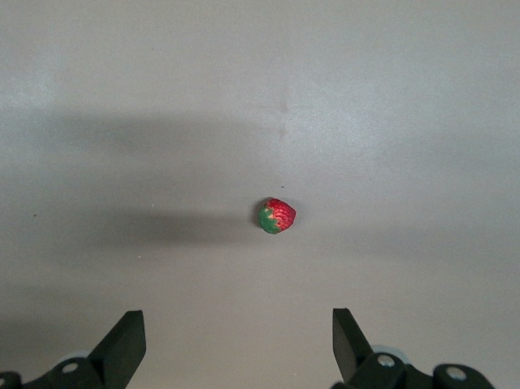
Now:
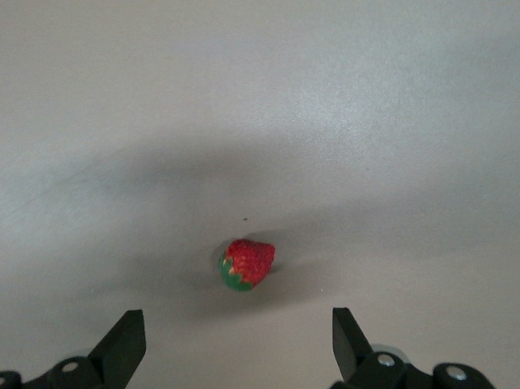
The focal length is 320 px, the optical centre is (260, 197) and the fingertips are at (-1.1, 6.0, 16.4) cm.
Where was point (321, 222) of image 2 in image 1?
[333, 205]
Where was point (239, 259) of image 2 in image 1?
[277, 210]
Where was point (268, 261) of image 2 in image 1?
[292, 218]
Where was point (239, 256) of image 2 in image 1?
[277, 208]
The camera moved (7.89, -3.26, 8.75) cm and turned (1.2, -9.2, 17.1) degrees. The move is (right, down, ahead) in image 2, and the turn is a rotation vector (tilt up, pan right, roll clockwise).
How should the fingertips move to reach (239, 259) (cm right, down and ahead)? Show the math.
In image 1: (277, 210)
Lens distortion: small
With the camera's turn undone = (277, 210) rotated by (-1.2, 9.2, -17.1) degrees = (333, 204)
Disparity in x = 333 - 239 = 94 px
Pixels from centre = 333 - 260 = 73 px
Depth = (focal length * move right - pixels from centre * move ahead) / disparity = (320 * 7.89 - 73 * 8.75) / 94 = (2524.8 - 638.75) / 94 = 1886.05 / 94 = 20.1 cm
Right of the camera = (x - centre x) * depth / focal length = (239 - 260) * 20.1 / 320 = -1.3 cm
Down from the camera = (y - centre y) * depth / focal length = (259 - 197) * 20.1 / 320 = 3.9 cm
From the fingertips = (right, down, depth) - fingertips = (-1.3, 3.9, 20.1) - (-1.1, 6.0, 16.4) = (-0.2, -2.1, 3.7) cm
Between the fingers? no
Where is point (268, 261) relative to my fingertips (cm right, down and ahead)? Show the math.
In image 1: (292, 218)
Lens distortion: small
With the camera's turn undone = (292, 218) rotated by (-1.2, 9.2, -17.1) degrees = (351, 207)
Disparity in x = 351 - 268 = 83 px
Pixels from centre = 351 - 260 = 91 px
Depth = (focal length * move right - pixels from centre * move ahead) / disparity = (320 * 7.89 - 91 * 8.75) / 83 = (2524.8 - 796.25) / 83 = 1728.55 / 83 = 20.8 cm
Right of the camera = (x - centre x) * depth / focal length = (268 - 260) * 20.8 / 320 = 0.5 cm
Down from the camera = (y - centre y) * depth / focal length = (261 - 197) * 20.8 / 320 = 4.2 cm
From the fingertips = (right, down, depth) - fingertips = (0.5, 4.2, 20.8) - (-1.1, 6.0, 16.4) = (1.6, -1.8, 4.4) cm
Between the fingers? no
